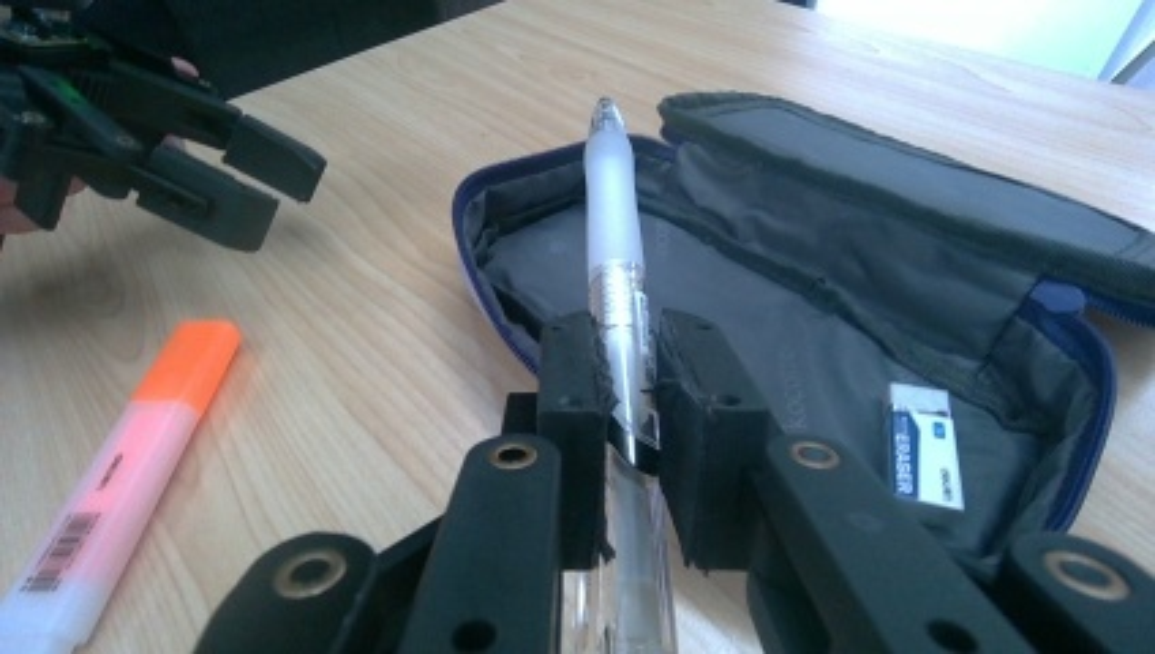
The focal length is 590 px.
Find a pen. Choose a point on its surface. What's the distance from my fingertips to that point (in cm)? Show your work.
Where the fingertips would meet: at (623, 360), depth ≈ 11.2 cm
Pen: at (58, 595), depth ≈ 16.3 cm
Forward = object depth − fingertip depth = 16.3 − 11.2 = 5.1 cm
Right of the fingertips ≈ -15.2 cm
Down from the fingertips ≈ 6.8 cm
Total distance = √(forward² + right² + down²) = √(5.1² + (-15.2)² + 6.8²) = 17.4 cm
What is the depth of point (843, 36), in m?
0.42
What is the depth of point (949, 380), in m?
0.20
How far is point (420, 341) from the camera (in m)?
0.24
